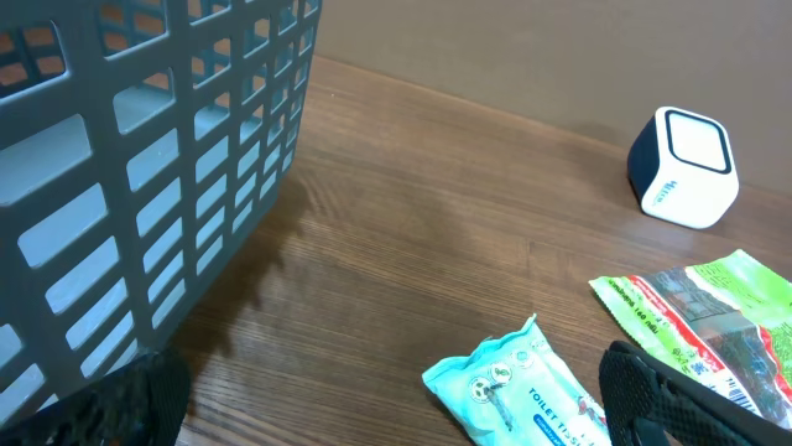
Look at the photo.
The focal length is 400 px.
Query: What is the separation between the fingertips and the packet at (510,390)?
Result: 152 mm
